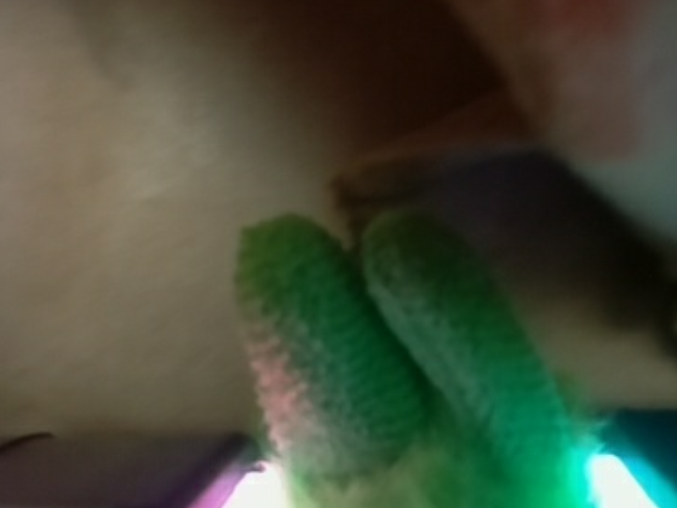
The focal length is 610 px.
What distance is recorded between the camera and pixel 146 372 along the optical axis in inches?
3.00

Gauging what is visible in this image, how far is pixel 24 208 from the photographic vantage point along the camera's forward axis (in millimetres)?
76

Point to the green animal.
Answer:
(411, 413)

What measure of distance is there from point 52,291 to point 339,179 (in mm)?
37

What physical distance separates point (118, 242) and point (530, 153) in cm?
5.3

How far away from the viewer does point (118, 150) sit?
7.6 cm

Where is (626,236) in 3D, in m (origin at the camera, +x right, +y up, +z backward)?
(0.039, 0.002, -0.078)

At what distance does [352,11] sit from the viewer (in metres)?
0.077

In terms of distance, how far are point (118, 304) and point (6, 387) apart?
0.056 feet

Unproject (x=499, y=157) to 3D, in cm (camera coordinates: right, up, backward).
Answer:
(2.1, 1.3, -7.7)

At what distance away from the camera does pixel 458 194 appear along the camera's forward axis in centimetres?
7.7

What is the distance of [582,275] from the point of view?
0.256 feet

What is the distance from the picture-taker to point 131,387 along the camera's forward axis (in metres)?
0.076

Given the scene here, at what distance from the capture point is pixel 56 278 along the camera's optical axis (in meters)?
0.076
